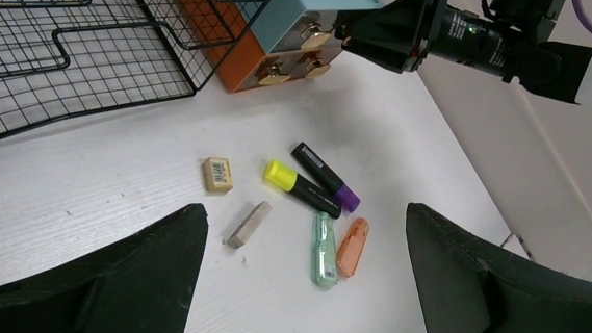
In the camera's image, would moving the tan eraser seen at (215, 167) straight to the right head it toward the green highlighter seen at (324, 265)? yes
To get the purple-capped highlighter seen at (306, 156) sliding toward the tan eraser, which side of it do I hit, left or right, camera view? right
